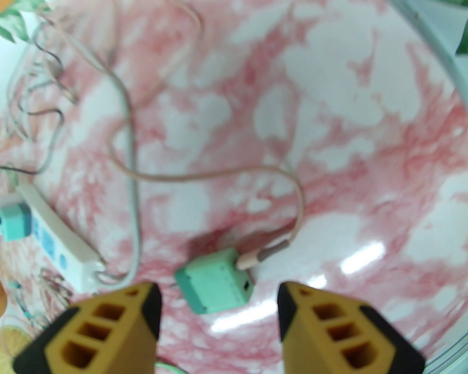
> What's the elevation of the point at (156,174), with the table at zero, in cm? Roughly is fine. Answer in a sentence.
It's 0 cm up.
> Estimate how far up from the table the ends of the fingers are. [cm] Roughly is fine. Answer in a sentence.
The drop is 8 cm.
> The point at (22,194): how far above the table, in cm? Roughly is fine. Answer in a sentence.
It's 3 cm up.
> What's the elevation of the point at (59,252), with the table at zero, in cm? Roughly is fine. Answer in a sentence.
Its height is 3 cm.
